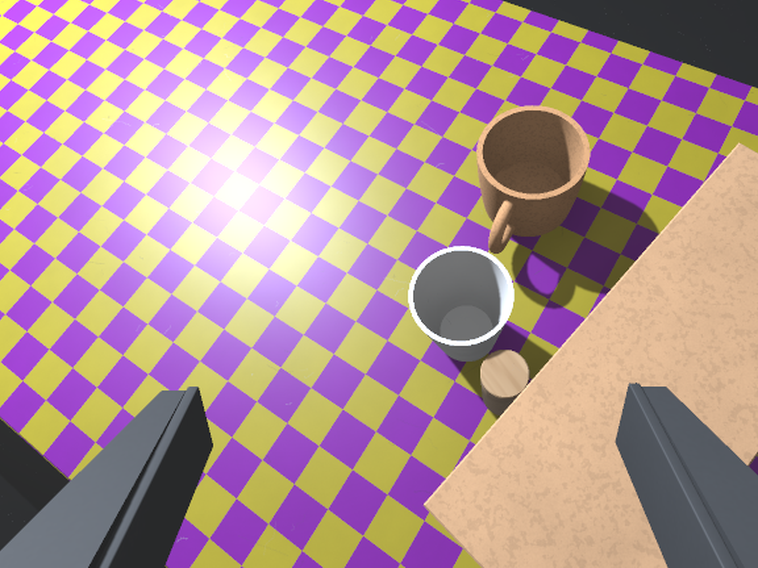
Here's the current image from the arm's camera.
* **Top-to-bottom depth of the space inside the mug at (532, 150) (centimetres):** 6.7
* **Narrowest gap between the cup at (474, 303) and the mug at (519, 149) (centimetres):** 2.8
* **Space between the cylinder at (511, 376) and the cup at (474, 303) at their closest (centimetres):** 0.8
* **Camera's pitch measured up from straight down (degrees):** 23
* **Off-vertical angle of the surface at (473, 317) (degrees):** 90
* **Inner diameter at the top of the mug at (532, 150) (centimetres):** 7.4
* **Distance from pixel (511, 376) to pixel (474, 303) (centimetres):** 10.2
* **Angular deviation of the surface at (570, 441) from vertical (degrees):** 90
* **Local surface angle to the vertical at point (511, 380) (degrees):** 90
